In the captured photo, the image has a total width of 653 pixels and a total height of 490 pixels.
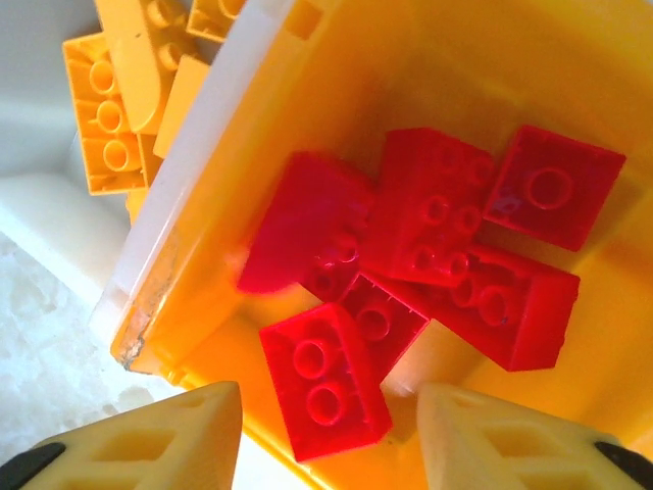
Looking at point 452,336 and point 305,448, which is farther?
point 452,336

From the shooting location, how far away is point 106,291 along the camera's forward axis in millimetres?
117

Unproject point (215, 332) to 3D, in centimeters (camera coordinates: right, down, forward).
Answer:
(-4.7, 3.5, 17.1)

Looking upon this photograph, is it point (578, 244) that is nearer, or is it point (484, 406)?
point (484, 406)

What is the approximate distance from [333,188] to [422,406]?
2.82 inches

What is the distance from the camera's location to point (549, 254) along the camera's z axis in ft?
0.476

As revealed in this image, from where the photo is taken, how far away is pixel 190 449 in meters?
0.062

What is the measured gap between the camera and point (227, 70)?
0.304ft

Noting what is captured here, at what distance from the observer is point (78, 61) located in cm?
16.5

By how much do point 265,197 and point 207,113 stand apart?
33mm

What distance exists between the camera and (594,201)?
0.403 feet

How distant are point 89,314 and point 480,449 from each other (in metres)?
0.229

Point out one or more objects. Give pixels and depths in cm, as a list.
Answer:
- red bricks (438, 235): 12.9 cm
- orange bin (337, 82): 10.6 cm

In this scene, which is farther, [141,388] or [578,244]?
[141,388]

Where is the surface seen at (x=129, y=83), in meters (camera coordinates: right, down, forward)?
(-0.075, -0.063, 0.151)

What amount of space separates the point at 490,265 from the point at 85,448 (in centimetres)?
11.8

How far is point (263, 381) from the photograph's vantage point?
0.172 metres

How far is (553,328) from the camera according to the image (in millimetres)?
124
